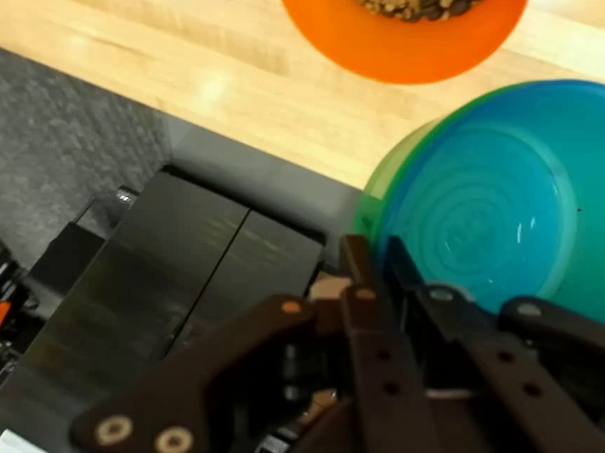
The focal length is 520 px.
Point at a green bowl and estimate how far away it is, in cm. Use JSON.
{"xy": [535, 208], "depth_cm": 20.2}
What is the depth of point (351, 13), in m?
0.288
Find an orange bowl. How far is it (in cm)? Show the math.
Pixel: (394, 53)
Edge pixels: (293, 23), (517, 23)
Span in pixels = 517 - 293 = 224 px
Physical span ≈ 11.0 cm
Depth = focal length * physical span / span in pixels = 520 * 11.0 / 224 = 25.5 cm
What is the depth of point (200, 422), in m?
0.086
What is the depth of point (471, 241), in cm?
20.7
